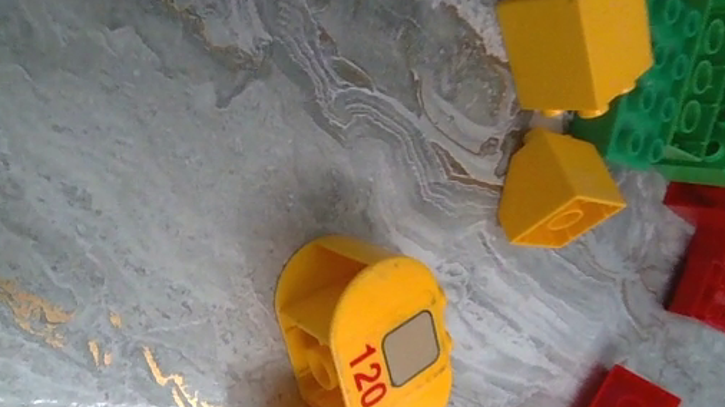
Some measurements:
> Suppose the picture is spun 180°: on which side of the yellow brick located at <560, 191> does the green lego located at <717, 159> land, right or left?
left
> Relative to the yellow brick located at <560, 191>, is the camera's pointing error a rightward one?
no
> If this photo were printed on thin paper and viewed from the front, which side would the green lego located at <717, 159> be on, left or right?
right
